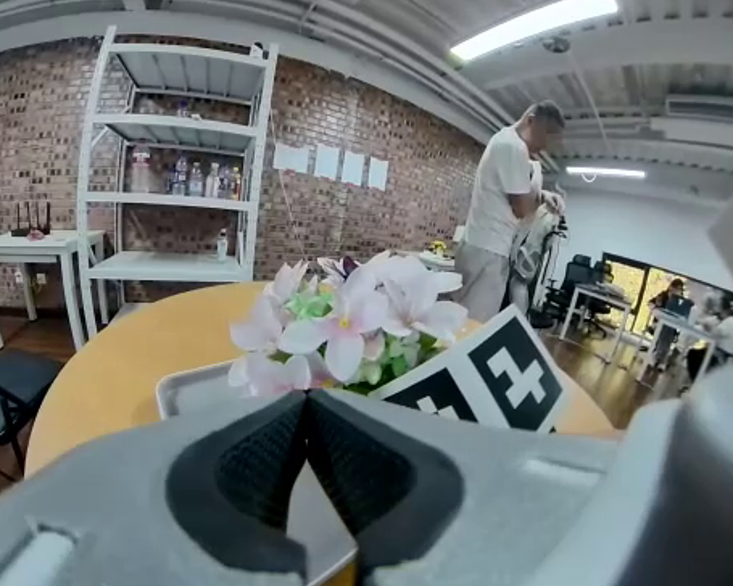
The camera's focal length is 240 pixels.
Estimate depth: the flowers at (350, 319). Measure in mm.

150 mm.

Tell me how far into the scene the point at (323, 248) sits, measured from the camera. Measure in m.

2.248 m.

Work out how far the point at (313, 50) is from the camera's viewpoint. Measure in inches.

61.6 in.

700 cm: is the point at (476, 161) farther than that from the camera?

No.

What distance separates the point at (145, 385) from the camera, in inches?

9.0 in.

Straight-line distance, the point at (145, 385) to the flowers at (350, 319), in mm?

308 mm.

